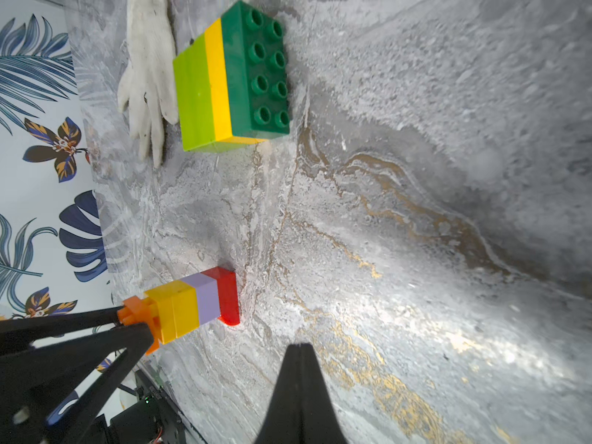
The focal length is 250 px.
From the chunky block near <227, 81> to the white glove near <146, 73> it is 191mm.
Of the two, the chunky block near <227, 81> and the white glove near <146, 73>, the one nearest the camera is the chunky block.
Looking at the spot at <21, 179> and the spot at <451, 16>, what sits nearer the lens is the spot at <451, 16>.
Given the spot at <178, 33> and the spot at <394, 121>, the farther one from the lens is the spot at <178, 33>.
A straight line from the spot at <327, 297> to the spot at <567, 355> would be 108mm long.
The depth of the spot at <567, 355> is 90mm.
Along the camera's viewing axis, the spot at <177, 426> is 385mm out.
The range from the camera to the spot at <327, 297> is 163mm.
